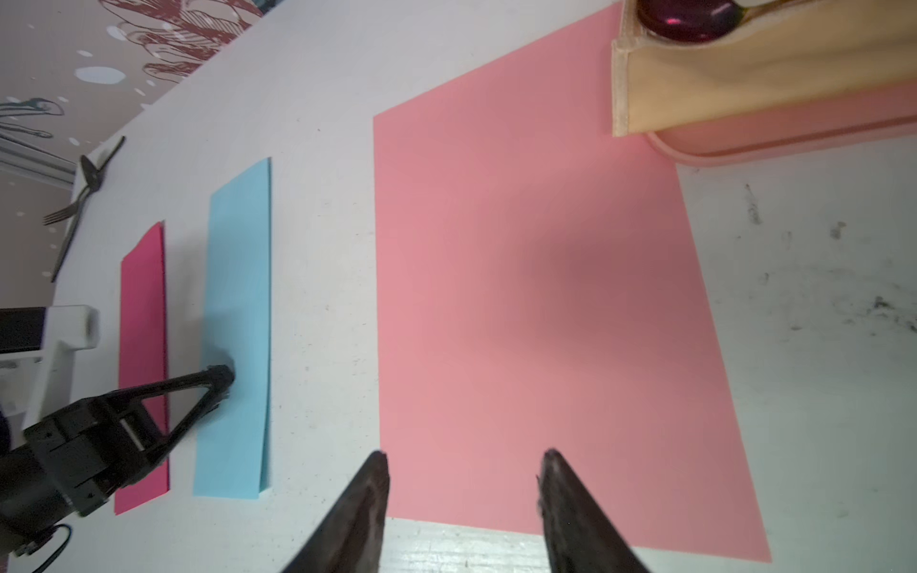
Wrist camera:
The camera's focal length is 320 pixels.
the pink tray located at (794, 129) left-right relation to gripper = Right
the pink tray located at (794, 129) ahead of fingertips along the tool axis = 114 millimetres
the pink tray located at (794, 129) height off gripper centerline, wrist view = 80 millimetres up
